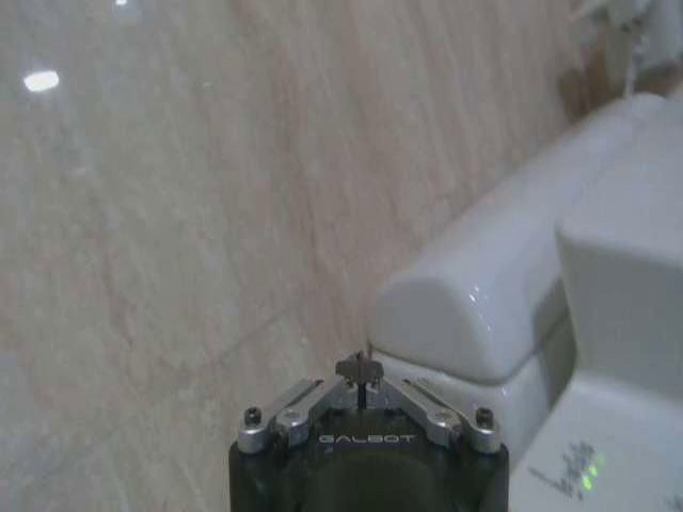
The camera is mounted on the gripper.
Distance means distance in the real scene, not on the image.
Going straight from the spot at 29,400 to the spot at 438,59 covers 470 millimeters.
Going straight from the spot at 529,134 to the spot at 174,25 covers 504 millimeters.
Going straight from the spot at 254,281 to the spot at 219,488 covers 125 millimeters.
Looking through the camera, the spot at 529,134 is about 540 millimeters away.
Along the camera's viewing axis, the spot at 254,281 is 295 millimeters out.
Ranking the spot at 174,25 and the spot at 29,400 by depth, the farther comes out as the spot at 174,25.
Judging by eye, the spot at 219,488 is 266 millimeters from the camera.
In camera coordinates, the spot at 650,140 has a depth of 262 millimeters.
